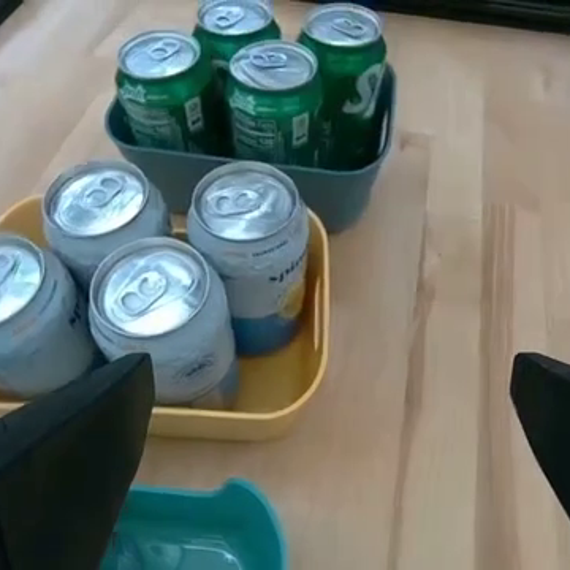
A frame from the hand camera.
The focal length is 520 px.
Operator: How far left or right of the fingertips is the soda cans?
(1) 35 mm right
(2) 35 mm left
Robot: 2
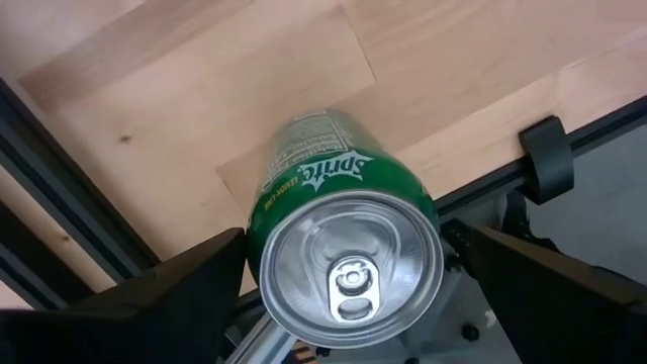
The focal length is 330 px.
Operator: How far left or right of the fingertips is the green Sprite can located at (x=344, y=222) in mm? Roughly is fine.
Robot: 5 mm left
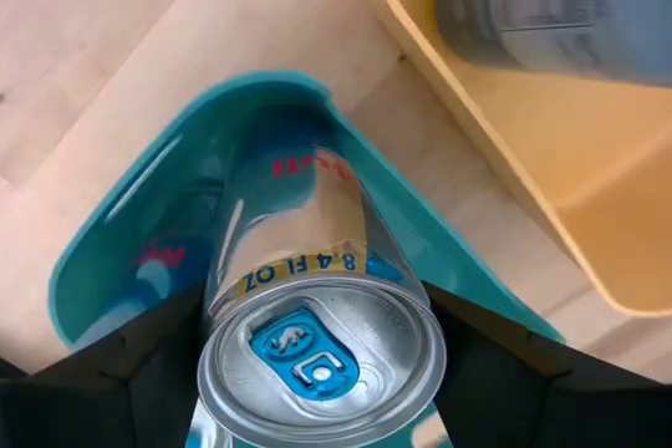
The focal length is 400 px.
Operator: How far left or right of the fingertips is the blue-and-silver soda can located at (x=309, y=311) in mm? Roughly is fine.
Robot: 5 mm left
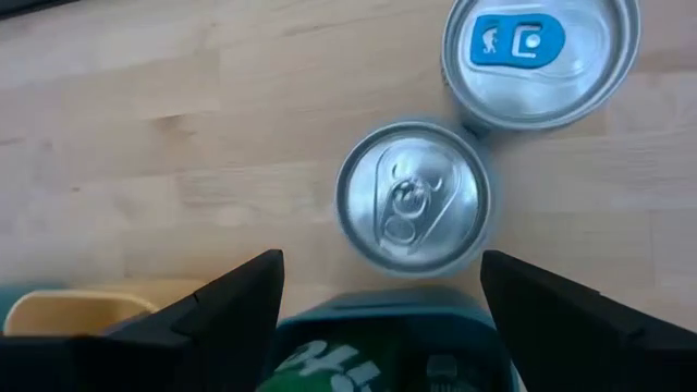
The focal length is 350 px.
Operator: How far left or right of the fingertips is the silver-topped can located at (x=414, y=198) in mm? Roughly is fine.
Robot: 11 mm right
